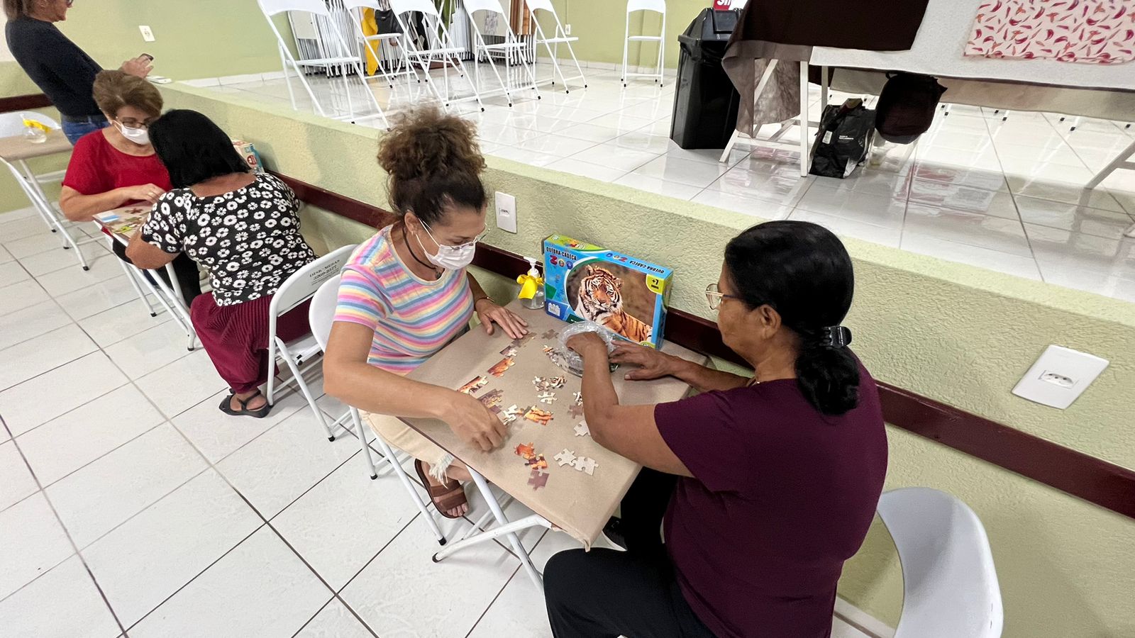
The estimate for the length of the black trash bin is sixty-three centimetres.
